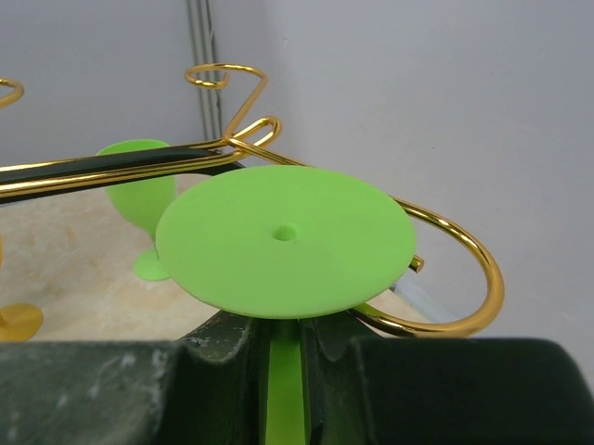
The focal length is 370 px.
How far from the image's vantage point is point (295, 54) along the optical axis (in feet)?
1.778

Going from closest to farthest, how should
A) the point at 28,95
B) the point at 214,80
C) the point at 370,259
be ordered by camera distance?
the point at 370,259 → the point at 28,95 → the point at 214,80

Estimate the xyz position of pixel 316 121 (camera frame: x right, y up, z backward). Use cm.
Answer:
(3.0, 15.8, -55.3)

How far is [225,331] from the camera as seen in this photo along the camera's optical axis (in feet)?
0.271

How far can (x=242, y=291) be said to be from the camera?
0.288ft

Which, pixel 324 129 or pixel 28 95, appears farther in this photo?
pixel 28 95

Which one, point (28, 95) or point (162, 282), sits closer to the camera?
point (162, 282)

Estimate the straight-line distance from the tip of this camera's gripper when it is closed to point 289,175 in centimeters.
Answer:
4.2

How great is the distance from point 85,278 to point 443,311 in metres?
0.467

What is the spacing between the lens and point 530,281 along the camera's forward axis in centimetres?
35.2

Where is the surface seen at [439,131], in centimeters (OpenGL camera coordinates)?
(15.1, 10.0, -38.4)

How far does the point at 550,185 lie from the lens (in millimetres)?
309

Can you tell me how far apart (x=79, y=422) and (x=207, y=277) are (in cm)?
6.2

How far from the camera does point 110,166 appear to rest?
0.495 feet

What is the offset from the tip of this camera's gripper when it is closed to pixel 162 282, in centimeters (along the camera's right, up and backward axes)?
(-17.5, -5.6, -33.4)

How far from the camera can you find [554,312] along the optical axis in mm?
341

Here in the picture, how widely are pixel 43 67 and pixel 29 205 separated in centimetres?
24.1

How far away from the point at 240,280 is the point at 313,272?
1.9 cm

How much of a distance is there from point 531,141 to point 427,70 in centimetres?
12.6

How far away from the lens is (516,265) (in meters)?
0.359

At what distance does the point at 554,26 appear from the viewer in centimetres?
27.2

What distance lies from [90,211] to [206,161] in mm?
545

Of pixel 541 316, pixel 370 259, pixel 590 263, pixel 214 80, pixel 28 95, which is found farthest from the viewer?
pixel 214 80

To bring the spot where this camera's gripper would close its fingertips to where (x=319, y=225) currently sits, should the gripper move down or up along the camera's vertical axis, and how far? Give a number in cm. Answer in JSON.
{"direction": "up", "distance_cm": 2.0}

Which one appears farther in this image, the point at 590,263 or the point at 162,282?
the point at 162,282

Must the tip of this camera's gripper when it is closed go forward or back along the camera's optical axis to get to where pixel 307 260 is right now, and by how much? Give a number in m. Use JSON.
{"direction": "back", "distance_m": 0.052}

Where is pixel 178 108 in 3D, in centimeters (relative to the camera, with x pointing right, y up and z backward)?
(-25.7, 25.6, -78.7)
